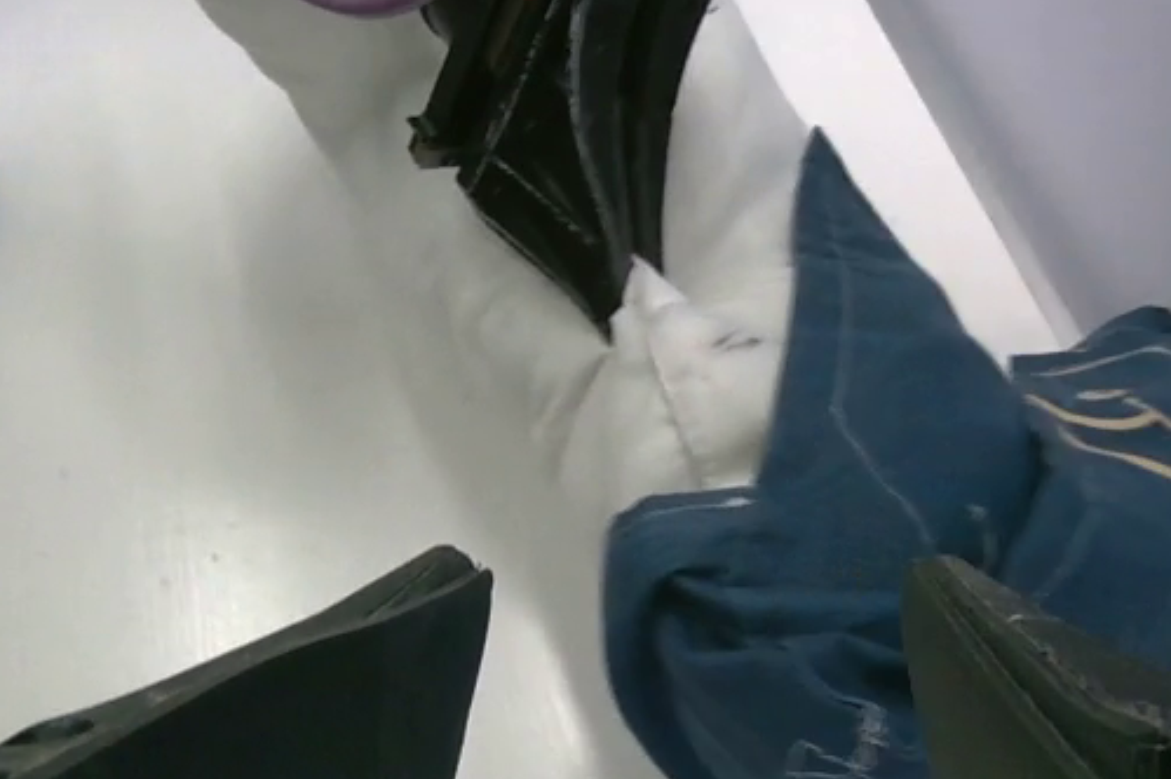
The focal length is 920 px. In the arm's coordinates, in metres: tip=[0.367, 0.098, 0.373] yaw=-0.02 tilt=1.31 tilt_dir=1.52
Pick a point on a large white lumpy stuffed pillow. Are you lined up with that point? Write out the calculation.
Large white lumpy stuffed pillow: at (651, 411)
Spot straight below the gripper: (649, 714)
Offset right in the picture ≈ -0.003 m
Offset up in the picture ≈ 0.093 m
Picture right, in the arm's axes = (cos(yaw), sin(yaw)) = (cos(-0.02), sin(-0.02)) = (1.000, -0.020)
Picture up, in the arm's axes = (-sin(yaw), cos(yaw)) = (0.020, 1.000)
Move = offset right · picture right + offset up · picture up = -0.003 · (1.000, -0.020) + 0.093 · (0.020, 1.000) = (-0.001, 0.093) m
Goal = tip + move = (0.367, 0.098) + (-0.001, 0.093) = (0.366, 0.191) m
Distance to move = √((-0.001)² + 0.093²) = 0.093 m
Lined up (within 0.02 m)? 0.093 ≥ 0.02, so no
